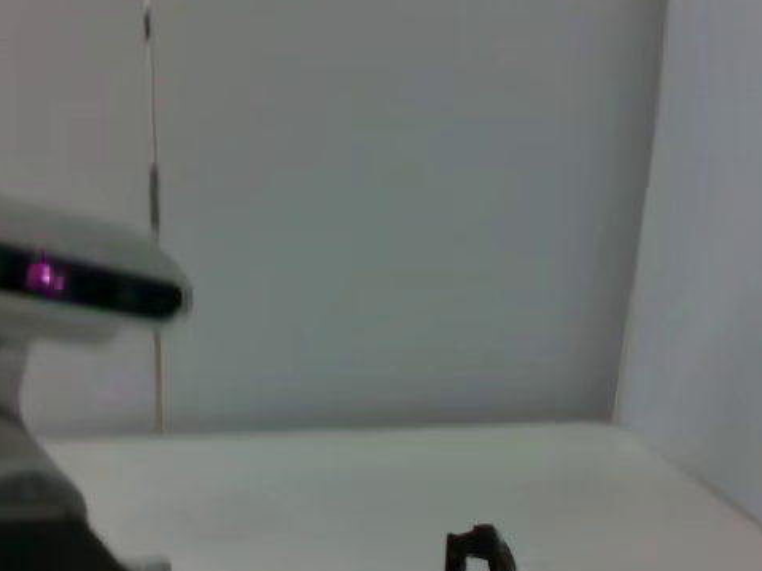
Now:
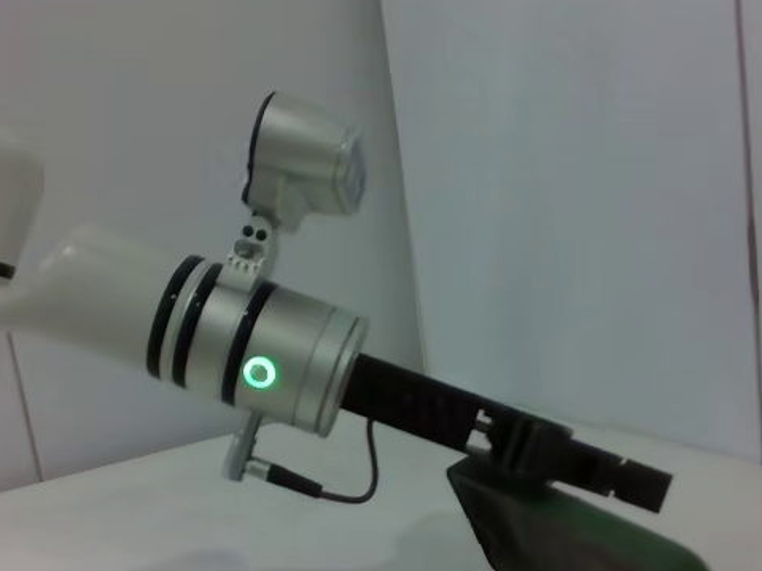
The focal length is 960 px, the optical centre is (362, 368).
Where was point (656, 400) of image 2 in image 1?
out of view
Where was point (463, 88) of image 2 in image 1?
[755, 95]
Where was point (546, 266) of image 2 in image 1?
out of view
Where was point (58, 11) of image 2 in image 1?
out of view
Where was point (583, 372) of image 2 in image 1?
out of view
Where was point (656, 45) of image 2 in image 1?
out of view
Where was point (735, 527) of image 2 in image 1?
out of view
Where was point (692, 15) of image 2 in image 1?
out of view
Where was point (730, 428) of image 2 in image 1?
out of view
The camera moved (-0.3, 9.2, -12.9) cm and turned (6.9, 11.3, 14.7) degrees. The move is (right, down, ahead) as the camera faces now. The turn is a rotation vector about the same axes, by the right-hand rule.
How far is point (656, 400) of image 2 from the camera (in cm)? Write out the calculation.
Same point in image 1: out of view, so can't triangulate
Depth: about 68.4 cm
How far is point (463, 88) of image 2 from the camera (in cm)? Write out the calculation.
Same point in image 1: (755, 95)
Lens distortion: small
Corrected for the turn = (755, 95) rotated by (-6.9, -11.3, -14.7) degrees = (482, 166)
Disparity in y = 166 - 88 = 78 px
Pixels from centre = 166 - 368 = -202 px
Depth = (focal length * move down - pixels from centre * move ahead) / disparity = (960 * 9.2 - (-202) * (-12.9)) / 78 = (8832 - 2605.8) / 78 = 6226.2 / 78 = 79.8 cm
